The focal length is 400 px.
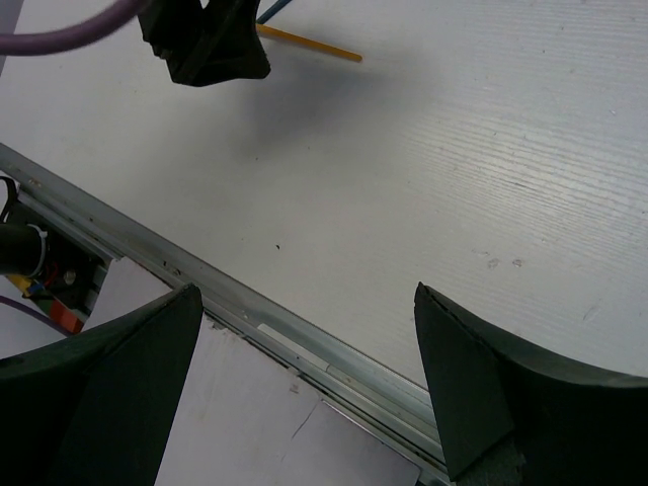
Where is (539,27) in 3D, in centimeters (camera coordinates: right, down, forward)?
(14.7, -15.1, 26.7)

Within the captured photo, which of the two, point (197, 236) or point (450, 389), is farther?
point (197, 236)

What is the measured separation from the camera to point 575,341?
0.24m

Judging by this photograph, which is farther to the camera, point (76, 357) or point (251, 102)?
point (251, 102)

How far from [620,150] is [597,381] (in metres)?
0.24

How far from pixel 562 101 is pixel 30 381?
0.999 ft

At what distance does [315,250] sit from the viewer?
33.1 centimetres

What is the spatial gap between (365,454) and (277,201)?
0.706ft

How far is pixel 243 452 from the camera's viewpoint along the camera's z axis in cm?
34.0

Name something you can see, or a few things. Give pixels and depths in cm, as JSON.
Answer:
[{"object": "aluminium rail", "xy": [305, 339], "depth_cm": 33.0}, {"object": "orange stick", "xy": [309, 43], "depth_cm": 35.0}]

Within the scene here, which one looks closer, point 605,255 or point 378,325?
point 605,255

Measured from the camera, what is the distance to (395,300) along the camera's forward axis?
296mm

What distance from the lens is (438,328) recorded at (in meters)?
0.12

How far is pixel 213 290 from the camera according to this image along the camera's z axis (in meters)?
0.38

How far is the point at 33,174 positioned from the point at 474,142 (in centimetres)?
57.9

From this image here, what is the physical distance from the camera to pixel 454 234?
0.28 metres

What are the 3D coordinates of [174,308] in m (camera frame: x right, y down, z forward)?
(-0.046, 0.018, 0.121)

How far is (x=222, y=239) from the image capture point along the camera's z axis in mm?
378
